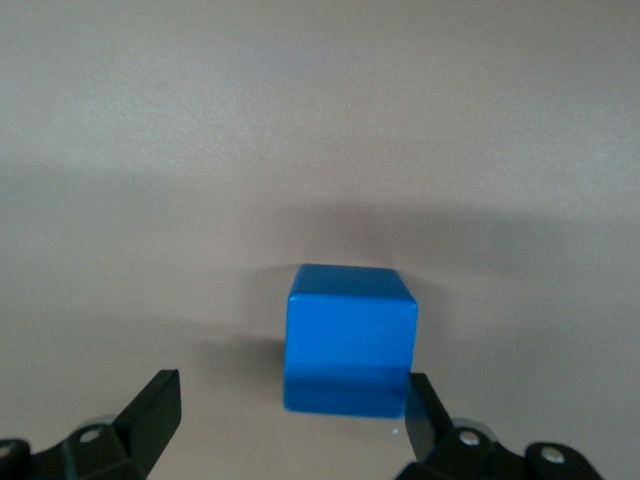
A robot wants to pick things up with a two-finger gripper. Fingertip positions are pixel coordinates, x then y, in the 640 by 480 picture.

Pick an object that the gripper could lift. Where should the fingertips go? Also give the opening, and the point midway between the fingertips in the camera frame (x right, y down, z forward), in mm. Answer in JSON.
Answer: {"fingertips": [[266, 321], [422, 331]], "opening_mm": 71, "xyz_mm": [10, 39, 176]}

